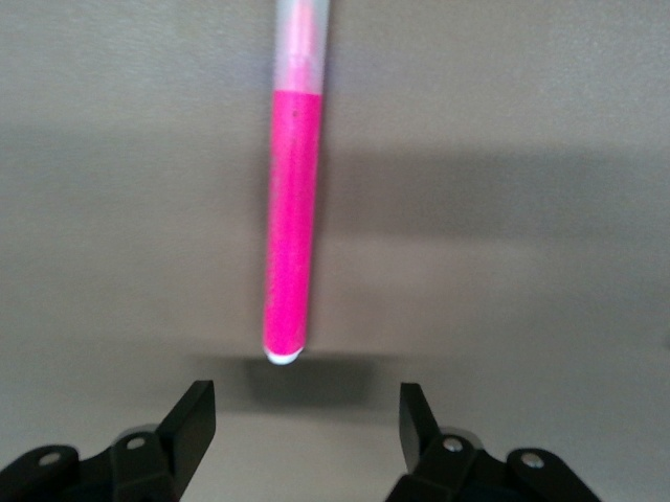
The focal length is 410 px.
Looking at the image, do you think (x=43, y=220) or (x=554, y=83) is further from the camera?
(x=43, y=220)

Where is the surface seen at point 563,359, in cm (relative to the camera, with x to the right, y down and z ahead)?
(9.2, 4.3, 16.3)

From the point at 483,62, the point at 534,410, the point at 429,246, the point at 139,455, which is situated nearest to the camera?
the point at 139,455

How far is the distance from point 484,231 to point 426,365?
0.06 m

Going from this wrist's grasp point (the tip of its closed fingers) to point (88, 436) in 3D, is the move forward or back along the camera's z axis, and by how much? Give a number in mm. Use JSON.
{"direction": "forward", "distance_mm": 20}

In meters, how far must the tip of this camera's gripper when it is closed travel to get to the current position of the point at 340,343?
0.03

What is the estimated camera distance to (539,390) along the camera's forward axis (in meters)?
0.17

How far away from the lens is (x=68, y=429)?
18.3 cm

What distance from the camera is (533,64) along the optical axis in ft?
0.43

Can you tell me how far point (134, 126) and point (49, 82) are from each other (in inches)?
1.21

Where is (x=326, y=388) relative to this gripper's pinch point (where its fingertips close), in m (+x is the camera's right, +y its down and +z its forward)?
(0.006, -0.002, 0.008)

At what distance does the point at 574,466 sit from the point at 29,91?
0.867 ft

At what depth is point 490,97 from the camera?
133mm

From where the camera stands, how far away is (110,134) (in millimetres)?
141

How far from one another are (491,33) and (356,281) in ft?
0.31

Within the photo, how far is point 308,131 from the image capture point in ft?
0.43

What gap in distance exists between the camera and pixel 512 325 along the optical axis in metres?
0.16

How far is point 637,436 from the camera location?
17.4 cm

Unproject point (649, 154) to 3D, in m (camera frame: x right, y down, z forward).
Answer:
(0.107, -0.034, 0.137)

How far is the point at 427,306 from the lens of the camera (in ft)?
0.52

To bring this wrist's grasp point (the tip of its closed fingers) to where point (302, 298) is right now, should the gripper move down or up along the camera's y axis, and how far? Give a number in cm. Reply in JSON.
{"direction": "up", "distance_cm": 4.3}

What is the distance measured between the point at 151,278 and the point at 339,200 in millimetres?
80

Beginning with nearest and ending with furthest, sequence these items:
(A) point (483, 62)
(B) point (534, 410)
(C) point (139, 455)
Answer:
(C) point (139, 455) < (A) point (483, 62) < (B) point (534, 410)

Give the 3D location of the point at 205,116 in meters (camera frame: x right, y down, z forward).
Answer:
(-0.045, -0.047, 0.139)

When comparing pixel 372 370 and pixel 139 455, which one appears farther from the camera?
pixel 372 370

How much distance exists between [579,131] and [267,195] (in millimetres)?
110

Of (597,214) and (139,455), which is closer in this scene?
(139,455)
